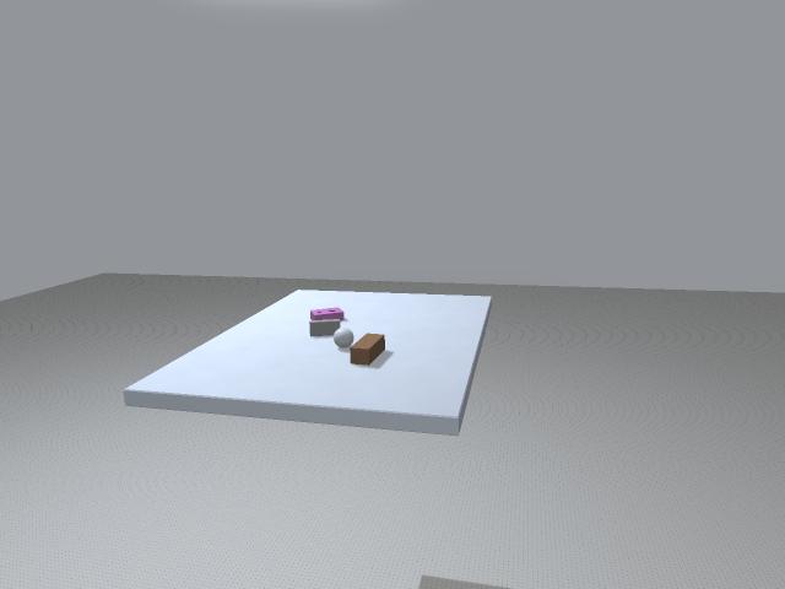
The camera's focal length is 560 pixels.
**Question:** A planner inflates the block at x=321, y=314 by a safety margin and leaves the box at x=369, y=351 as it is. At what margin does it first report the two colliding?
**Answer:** about 0.21 meters

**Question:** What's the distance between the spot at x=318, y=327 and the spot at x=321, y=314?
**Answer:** about 0.10 meters

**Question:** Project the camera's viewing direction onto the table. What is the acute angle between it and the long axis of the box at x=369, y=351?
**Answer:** about 18 deg

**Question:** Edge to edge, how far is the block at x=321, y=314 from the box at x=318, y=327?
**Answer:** about 0.08 meters

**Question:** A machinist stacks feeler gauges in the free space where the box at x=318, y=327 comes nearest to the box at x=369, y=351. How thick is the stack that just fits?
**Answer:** about 0.11 meters

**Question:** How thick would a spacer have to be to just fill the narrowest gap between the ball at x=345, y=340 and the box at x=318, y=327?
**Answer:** about 0.06 meters

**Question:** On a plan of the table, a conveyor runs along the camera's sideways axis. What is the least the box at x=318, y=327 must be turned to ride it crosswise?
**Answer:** about 83 deg

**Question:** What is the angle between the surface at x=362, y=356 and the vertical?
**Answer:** about 0 deg

